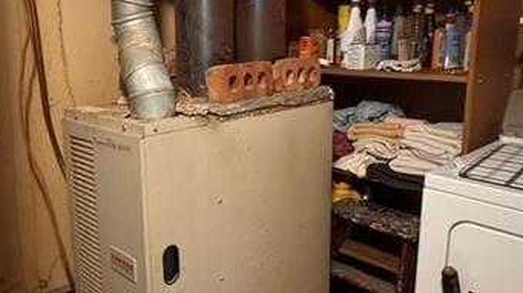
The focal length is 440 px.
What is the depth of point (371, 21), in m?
1.789
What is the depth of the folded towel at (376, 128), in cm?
173.3
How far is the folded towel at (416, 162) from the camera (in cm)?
153.2
